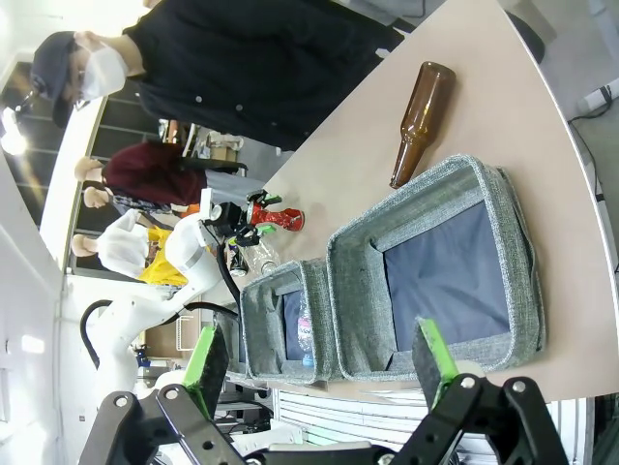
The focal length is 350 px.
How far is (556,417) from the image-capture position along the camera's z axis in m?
0.37

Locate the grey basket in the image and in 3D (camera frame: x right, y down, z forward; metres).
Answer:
[516, 255], at (0.203, 0.014, 0.301)

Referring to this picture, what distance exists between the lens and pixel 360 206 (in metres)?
0.63

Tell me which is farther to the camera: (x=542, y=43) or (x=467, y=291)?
(x=542, y=43)

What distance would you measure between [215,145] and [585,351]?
14.388 feet

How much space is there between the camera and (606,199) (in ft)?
2.94

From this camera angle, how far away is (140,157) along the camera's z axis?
1.98 meters

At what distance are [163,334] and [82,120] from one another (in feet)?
17.19

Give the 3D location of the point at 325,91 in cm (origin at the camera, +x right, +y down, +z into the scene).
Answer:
(4.0, -38.4, 84.7)

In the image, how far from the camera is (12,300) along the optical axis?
2.63 meters

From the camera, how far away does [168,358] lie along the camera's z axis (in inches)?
100.36

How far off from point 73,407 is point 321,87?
5788 mm

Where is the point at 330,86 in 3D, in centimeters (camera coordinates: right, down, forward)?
(5.2, -39.6, 84.1)

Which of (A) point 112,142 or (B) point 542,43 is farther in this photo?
(A) point 112,142

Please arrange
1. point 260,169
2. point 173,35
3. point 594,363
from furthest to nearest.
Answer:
1. point 260,169
2. point 173,35
3. point 594,363

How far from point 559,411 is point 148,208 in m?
2.47

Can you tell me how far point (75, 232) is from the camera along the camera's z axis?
16.476 feet

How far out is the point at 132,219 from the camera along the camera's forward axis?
2603mm
